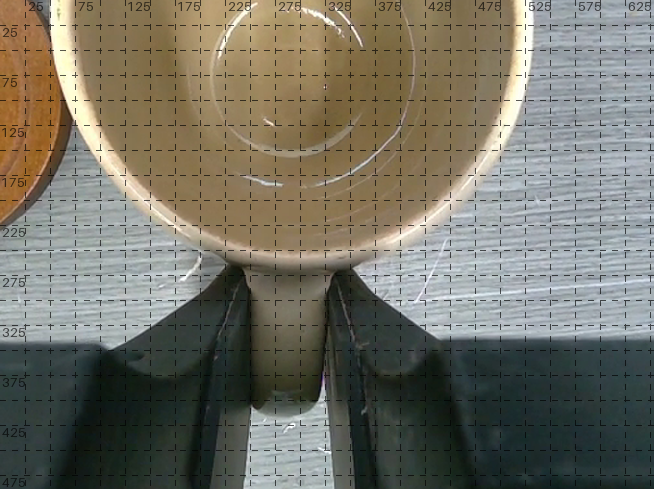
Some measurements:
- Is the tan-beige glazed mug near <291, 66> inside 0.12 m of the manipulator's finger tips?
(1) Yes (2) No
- 1
